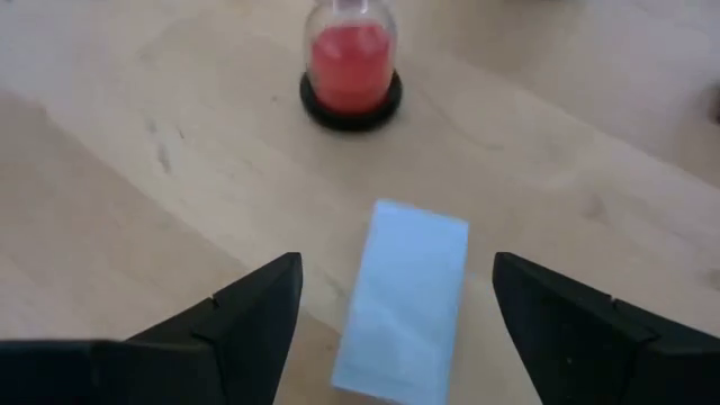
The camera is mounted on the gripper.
Prompt: Work out whether, in its camera frame, the gripper shifts up or down to point straight at the pale blue-white flat block at <406, 298>.
A: up
B: down
Response: B: down

